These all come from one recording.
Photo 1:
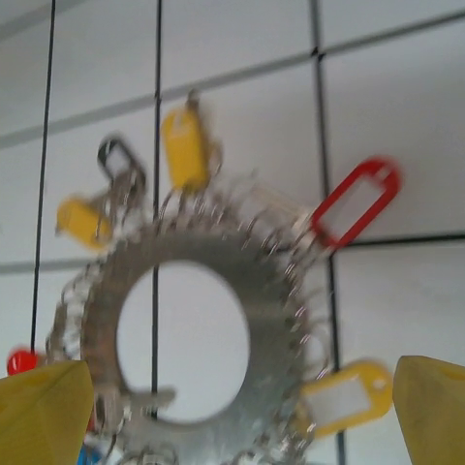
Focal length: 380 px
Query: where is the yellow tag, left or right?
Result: Left.
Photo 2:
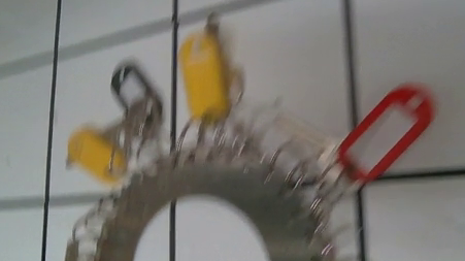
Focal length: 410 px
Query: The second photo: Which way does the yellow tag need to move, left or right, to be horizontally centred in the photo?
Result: Right.
